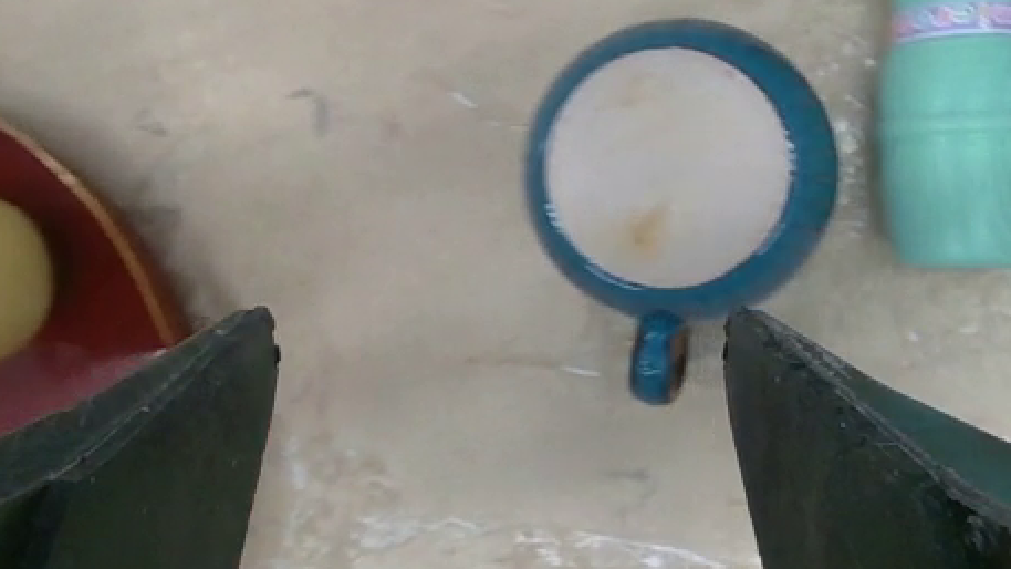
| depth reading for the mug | 245 millimetres |
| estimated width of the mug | 79 millimetres |
